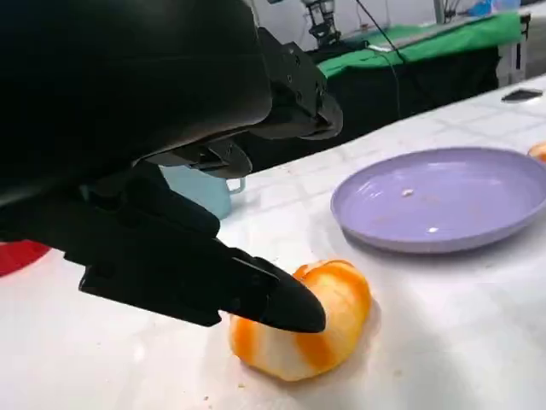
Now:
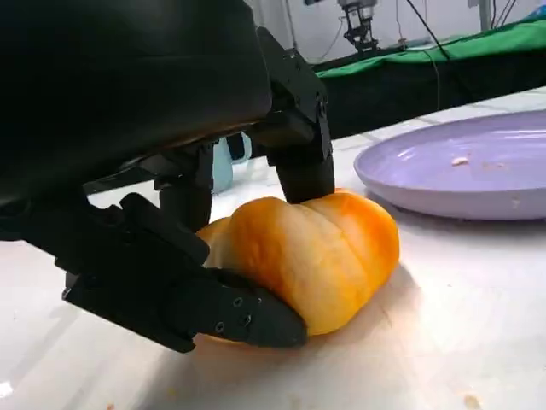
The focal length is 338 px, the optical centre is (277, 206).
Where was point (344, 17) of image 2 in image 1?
[308, 15]
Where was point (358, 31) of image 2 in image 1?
[322, 27]
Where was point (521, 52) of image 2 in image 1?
[466, 52]
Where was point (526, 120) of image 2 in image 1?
[451, 156]
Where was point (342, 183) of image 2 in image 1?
[320, 211]
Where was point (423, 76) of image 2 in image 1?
[383, 78]
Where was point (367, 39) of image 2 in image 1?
[330, 31]
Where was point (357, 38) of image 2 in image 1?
[321, 34]
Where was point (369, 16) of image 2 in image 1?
[331, 10]
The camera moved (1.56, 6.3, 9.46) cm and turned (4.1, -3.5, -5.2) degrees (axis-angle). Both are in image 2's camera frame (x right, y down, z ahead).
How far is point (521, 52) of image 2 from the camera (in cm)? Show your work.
Same point in image 1: (466, 52)
Lens distortion: small
Corrected for the turn = (466, 52) rotated by (-4.1, 3.5, 5.2) degrees = (501, 94)
Disparity in y = 94 - 52 = 42 px
Pixels from centre = 94 - 206 = -112 px
Depth = (focal length × move down - pixels from centre × move ahead) / disparity = (338 × 6.3 - (-112) × 9.46) / 42 = (2129.4 - (-1059.52)) / 42 = 3188.92 / 42 = 75.9 cm
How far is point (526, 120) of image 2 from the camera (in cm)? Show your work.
Same point in image 1: (451, 156)
Lens distortion: small
Corrected for the turn = (451, 156) rotated by (-4.1, 3.5, 5.2) degrees = (480, 196)
Disparity in y = 196 - 120 = 76 px
Pixels from centre = 196 - 206 = -10 px
Depth = (focal length × move down - pixels from centre × move ahead) / disparity = (338 × 6.3 - (-10) × 9.46) / 76 = (2129.4 - (-94.6)) / 76 = 2224 / 76 = 29.3 cm
